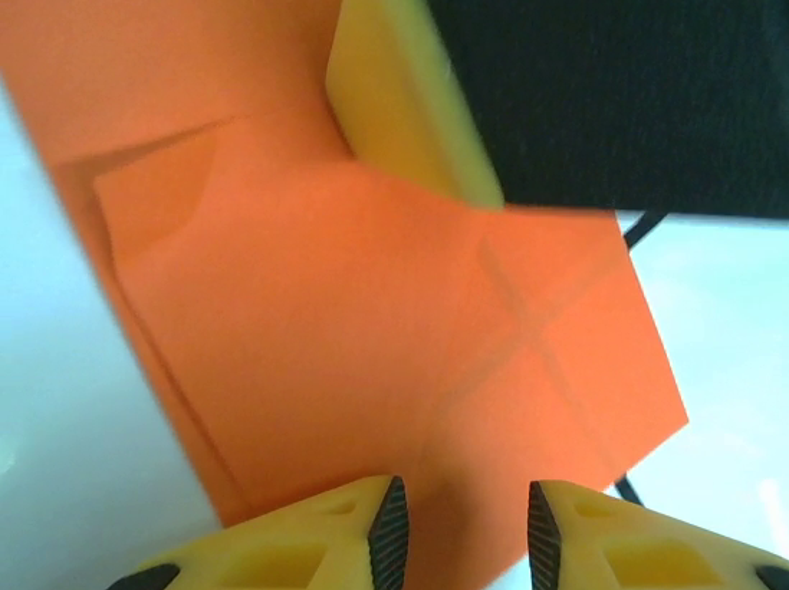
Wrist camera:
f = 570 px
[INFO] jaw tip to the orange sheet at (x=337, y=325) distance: 3.7 centimeters
